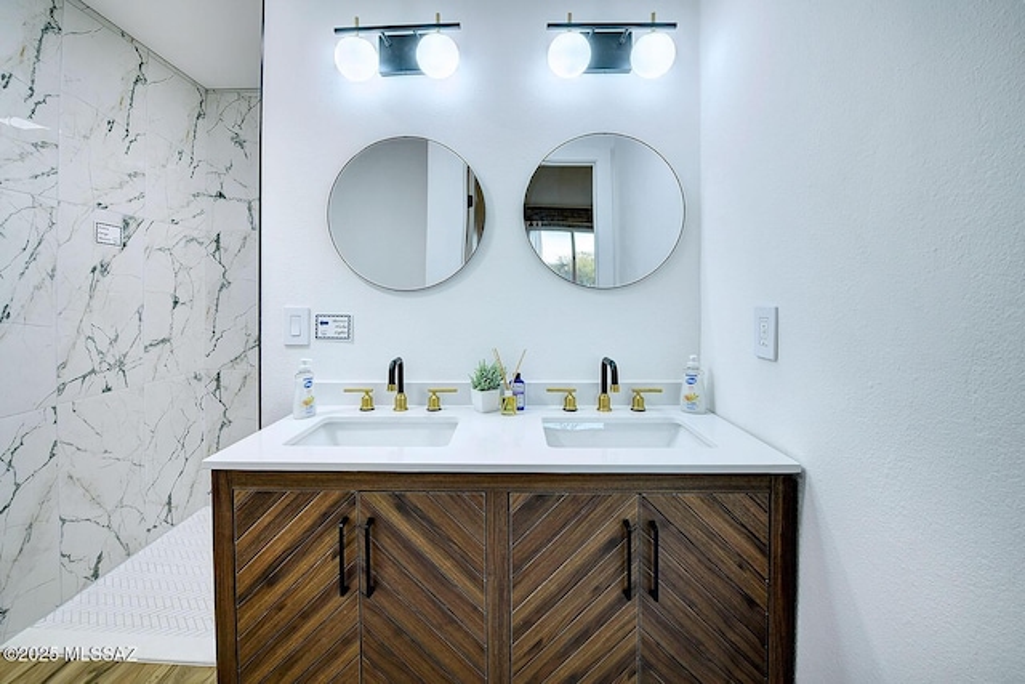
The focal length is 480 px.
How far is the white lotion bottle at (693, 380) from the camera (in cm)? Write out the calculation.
Opposite edges: (693, 354), (693, 413)
True span ≈ 19.8 cm
Span in pixels = 413 - 354 = 59 px
Depth = focal length × true span / span in pixels = 480 × 19.8 / 59 = 161.1 cm
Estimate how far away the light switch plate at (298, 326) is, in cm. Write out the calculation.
Opposite edges: (297, 306), (297, 346)
True span ≈ 14.3 cm
Span in pixels = 346 - 306 = 40 px
Depth = focal length × true span / span in pixels = 480 × 14.3 / 40 = 171.6 cm
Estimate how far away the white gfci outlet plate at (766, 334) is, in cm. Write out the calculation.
Opposite edges: (766, 306), (766, 360)
True span ≈ 14.1 cm
Span in pixels = 360 - 306 = 54 px
Depth = focal length × true span / span in pixels = 480 × 14.1 / 54 = 125.3 cm
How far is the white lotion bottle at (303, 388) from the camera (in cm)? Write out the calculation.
Opposite edges: (304, 359), (304, 418)
True span ≈ 19.7 cm
Span in pixels = 418 - 359 = 59 px
Depth = focal length × true span / span in pixels = 480 × 19.7 / 59 = 160.3 cm
